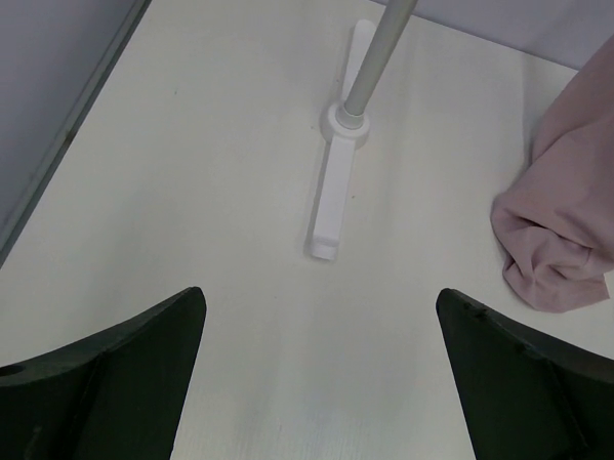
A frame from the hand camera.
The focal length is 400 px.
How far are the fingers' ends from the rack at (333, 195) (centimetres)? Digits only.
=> 31.2
